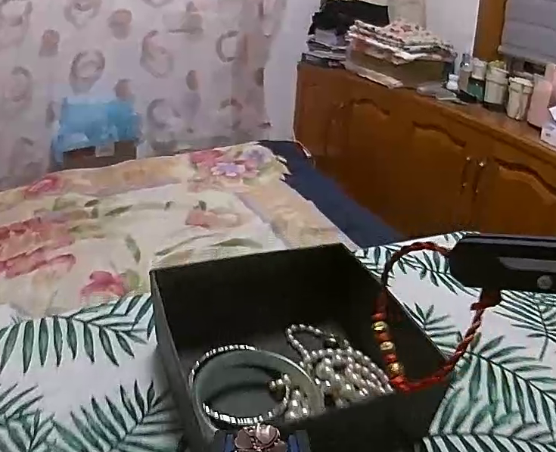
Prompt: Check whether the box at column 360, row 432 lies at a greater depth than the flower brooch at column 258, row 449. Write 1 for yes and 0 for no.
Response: 1

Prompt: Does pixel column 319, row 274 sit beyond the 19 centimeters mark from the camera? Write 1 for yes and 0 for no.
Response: 1

